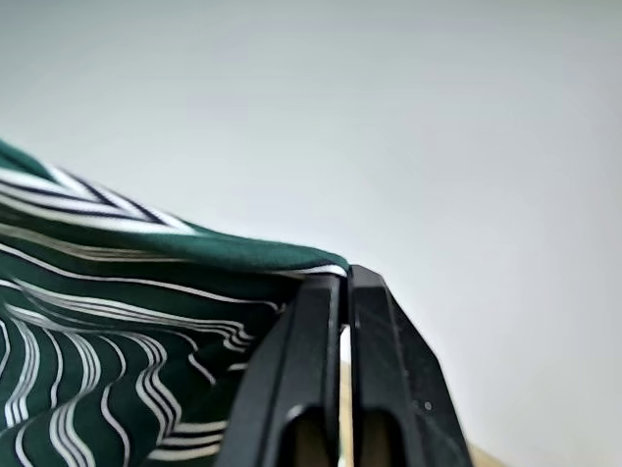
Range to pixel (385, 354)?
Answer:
6.0 centimeters.
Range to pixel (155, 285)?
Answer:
9.7 centimeters.
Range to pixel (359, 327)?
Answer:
6.4 centimeters.
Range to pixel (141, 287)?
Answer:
10.1 centimeters.
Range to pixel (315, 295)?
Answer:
7.4 centimeters.
